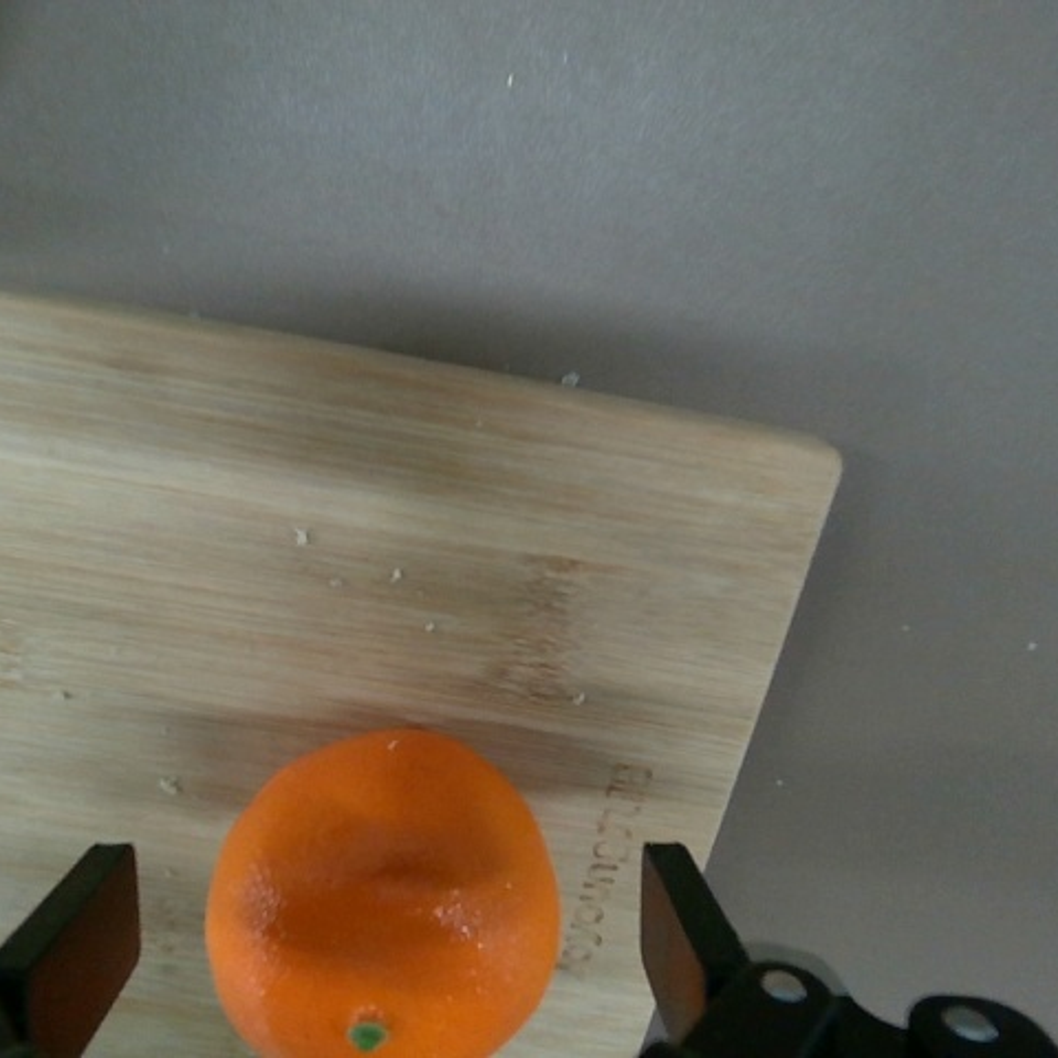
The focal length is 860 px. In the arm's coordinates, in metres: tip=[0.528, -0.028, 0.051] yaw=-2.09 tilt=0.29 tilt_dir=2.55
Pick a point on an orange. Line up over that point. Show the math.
Orange: pixel (382, 920)
Where the gripper would land: (392, 853)
Gap right in the image ≈ -0.002 m
Gap up in the image ≈ -0.009 m
Image right, in the arm's axes = (cos(yaw), sin(yaw)) = (cos(-2.09), sin(-2.09)) = (-0.496, -0.868)
Image up, in the arm's axes = (-sin(yaw), cos(yaw)) = (0.868, -0.496)
Move = gap right × image right + gap up × image up = -0.002 × (-0.496, -0.868) + (-0.009) × (0.868, -0.496) = (-0.007, 0.006) m
Goal = tip + move = (0.528, -0.028) + (-0.007, 0.006) = (0.521, -0.022) m
Length of the move = √((-0.007)² + 0.006²) = 0.009 m
Lined up before the move (within 0.02 m)? 0.009 < 0.02, so yes
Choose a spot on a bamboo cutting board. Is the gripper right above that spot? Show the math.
Bamboo cutting board: pixel (102, 560)
Where the gripper would land: (392, 853)
Gap right in the image ≈ -0.067 m
Gap up in the image ≈ 0.043 m
Image right, in the arm's axes = (cos(yaw), sin(yaw)) = (cos(-2.09), sin(-2.09)) = (-0.496, -0.868)
Image up, in the arm's axes = (-sin(yaw), cos(yaw)) = (0.868, -0.496)
Move = gap right × image right + gap up × image up = -0.067 × (-0.496, -0.868) + 0.043 × (0.868, -0.496) = (0.071, 0.037) m
Goal = tip + move = (0.528, -0.028) + (0.071, 0.037) = (0.599, 0.009) m
Length of the move = √(0.071² + 0.037²) = 0.080 m
Lined up (within 0.02 m)? 0.080 ≥ 0.02, so no
